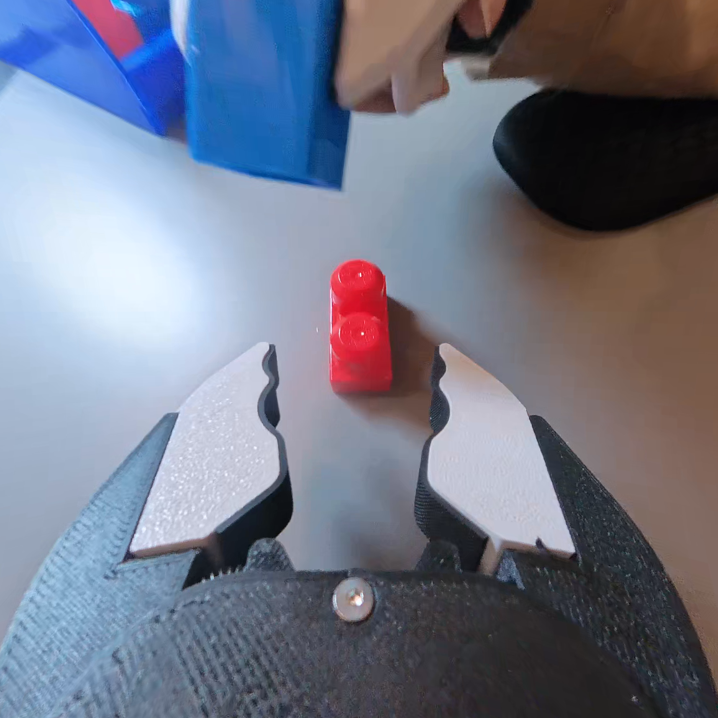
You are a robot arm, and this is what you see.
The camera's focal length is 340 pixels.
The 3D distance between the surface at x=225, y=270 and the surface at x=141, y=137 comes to 15.9 cm.
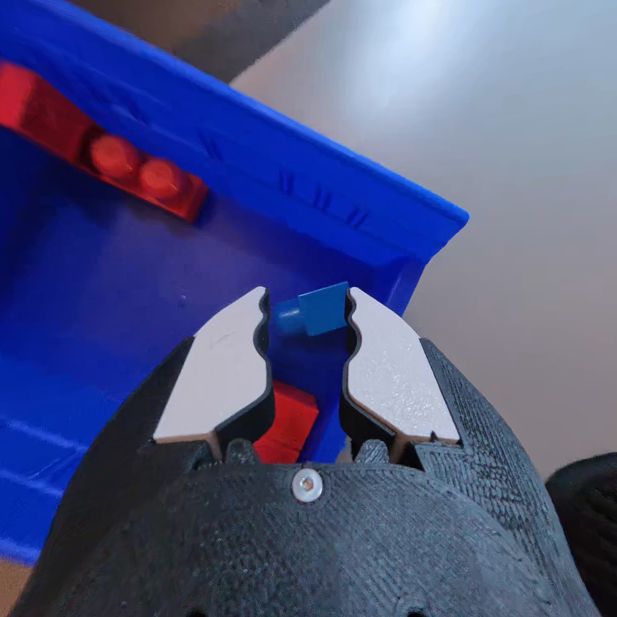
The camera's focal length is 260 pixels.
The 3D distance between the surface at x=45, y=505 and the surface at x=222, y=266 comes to 16.3 cm.
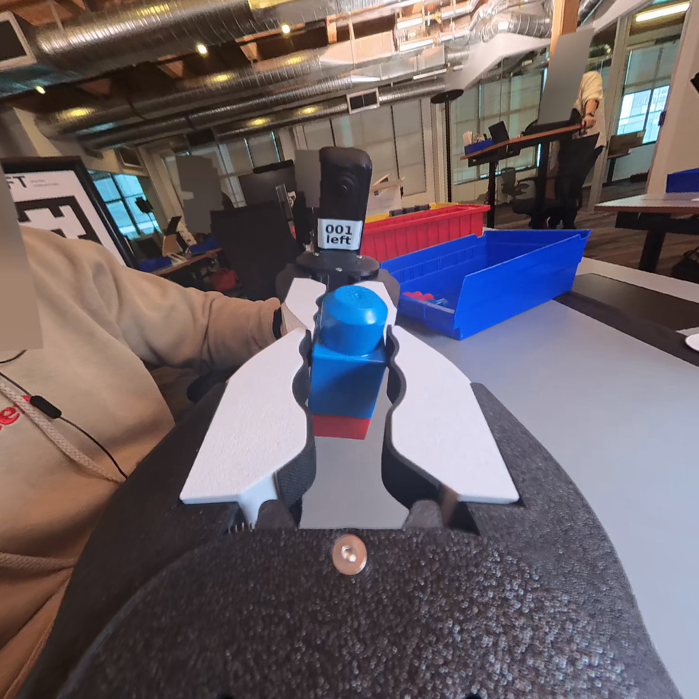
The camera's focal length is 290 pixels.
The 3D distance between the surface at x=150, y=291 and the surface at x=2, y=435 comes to 23.2 cm.
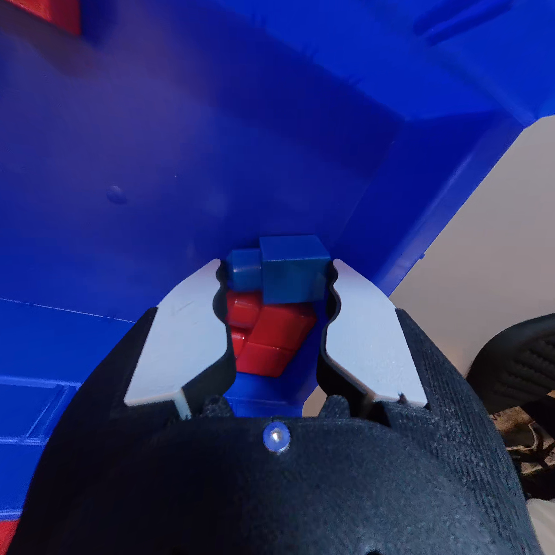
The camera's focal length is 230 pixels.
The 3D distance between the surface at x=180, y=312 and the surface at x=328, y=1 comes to 11.1 cm.
